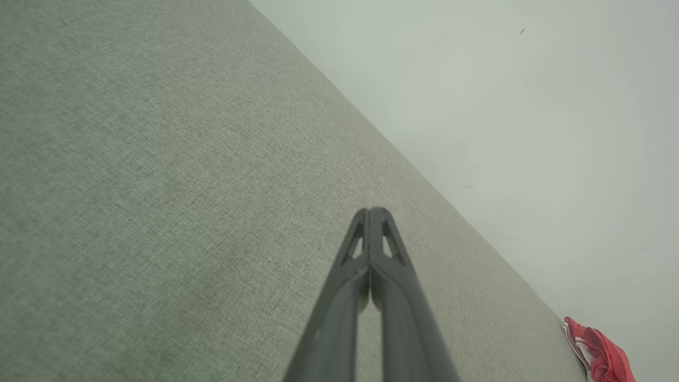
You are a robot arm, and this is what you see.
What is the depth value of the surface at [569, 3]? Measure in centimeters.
48.3 cm

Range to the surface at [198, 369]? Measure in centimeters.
15.8 cm

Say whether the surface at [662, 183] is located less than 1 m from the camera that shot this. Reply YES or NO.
YES

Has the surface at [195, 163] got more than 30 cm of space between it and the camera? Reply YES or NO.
NO

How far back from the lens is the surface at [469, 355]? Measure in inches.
12.0 in

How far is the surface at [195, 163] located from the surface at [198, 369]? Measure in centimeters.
13.3 cm

